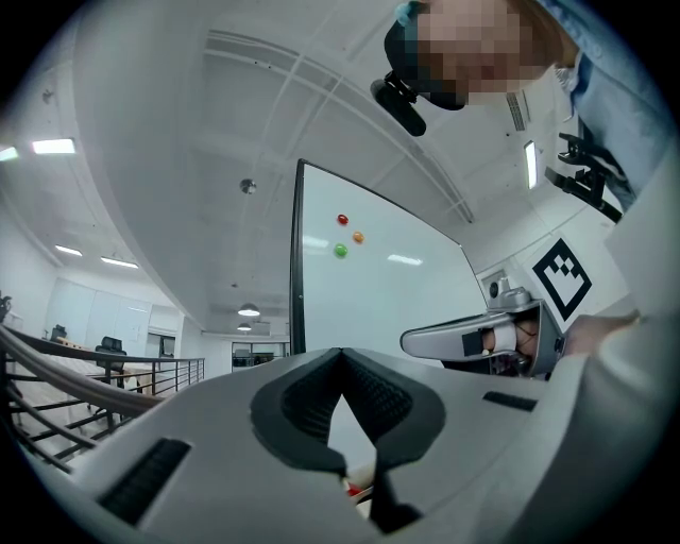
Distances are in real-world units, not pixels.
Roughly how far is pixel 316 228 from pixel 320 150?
7.337 feet

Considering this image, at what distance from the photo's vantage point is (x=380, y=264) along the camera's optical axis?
1.292 ft

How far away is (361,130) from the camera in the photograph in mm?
1694

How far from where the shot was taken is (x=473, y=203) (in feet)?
9.26

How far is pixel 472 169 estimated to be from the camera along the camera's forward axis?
82.71 inches

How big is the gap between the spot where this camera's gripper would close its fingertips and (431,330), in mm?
79

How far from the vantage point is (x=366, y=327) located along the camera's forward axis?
28.3cm

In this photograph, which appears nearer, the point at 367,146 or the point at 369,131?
the point at 369,131

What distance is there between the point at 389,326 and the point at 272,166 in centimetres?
252.8

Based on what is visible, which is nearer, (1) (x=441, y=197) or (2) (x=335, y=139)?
(2) (x=335, y=139)

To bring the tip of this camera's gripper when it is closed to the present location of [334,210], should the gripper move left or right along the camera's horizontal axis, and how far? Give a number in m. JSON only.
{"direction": "left", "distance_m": 0.026}

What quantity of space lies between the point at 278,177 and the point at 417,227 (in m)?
2.25

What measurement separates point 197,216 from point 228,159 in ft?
4.10

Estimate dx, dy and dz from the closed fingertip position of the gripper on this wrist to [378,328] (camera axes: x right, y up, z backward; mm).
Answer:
(65, -57, -187)

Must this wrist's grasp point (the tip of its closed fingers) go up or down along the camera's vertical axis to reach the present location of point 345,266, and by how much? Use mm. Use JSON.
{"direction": "up", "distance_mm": 66}

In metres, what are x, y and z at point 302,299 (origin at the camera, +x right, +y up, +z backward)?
(-0.061, -0.042, -0.245)

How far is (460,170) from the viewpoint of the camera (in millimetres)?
2130

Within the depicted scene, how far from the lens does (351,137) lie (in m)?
1.78

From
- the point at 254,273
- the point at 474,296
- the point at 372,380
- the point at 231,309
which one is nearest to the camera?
the point at 372,380

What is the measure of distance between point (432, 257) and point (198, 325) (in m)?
6.17

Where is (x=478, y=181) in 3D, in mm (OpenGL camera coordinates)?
(2686, 1790, -2310)

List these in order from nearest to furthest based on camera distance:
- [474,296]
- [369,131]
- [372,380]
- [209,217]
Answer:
[372,380] → [474,296] → [369,131] → [209,217]

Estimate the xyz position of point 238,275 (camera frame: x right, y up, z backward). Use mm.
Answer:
(-2554, -85, -3587)

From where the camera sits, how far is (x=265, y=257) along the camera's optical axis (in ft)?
10.86

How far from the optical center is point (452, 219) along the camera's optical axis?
10.891 feet

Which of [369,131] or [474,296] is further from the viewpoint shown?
[369,131]

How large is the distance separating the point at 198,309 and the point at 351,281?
18.086 feet
